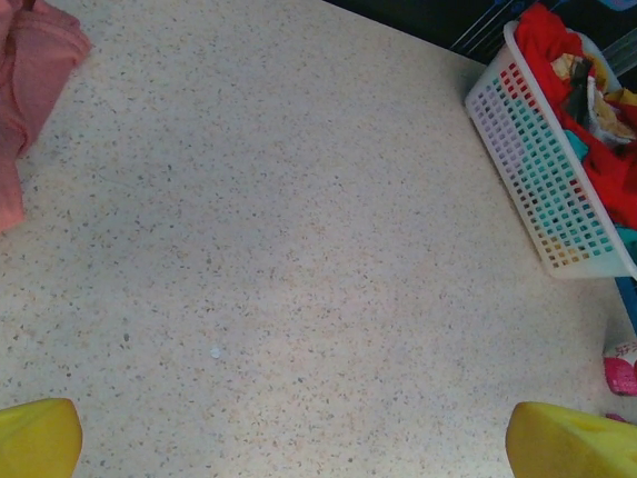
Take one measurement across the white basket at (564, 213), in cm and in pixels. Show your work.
Actual size ≈ 29.1 cm
Edge pixels: (491, 65), (597, 277)
Size in the image = √((597 − 491)² + (277 − 65)²) = 237 px
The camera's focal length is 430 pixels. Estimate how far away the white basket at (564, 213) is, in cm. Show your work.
Distance = focal length × actual size ÷ size in the image = 430 × 29.1 ÷ 237 = 52.8 cm
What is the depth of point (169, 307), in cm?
31.2
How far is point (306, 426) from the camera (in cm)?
33.1
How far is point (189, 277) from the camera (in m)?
0.327
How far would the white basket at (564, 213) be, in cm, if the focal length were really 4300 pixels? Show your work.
Distance = focal length × actual size ÷ size in the image = 4300 × 29.1 ÷ 237 = 528.0 cm
